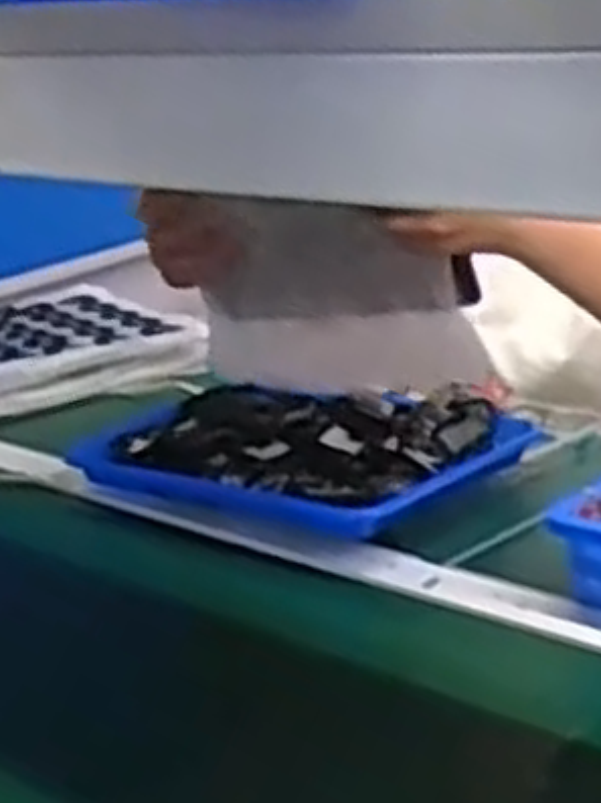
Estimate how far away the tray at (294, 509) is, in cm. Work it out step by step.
Edges: (71, 451), (517, 462)
Actual span ≈ 36.4 cm
Span in the image = sqrt((517 - 71)^2 + (462 - 451)^2) = 446 px
Focal length ≈ 1530 px
Distance from the camera = focal length * actual span / span in the image = 1530 * 36.4 / 446 = 124.9 cm
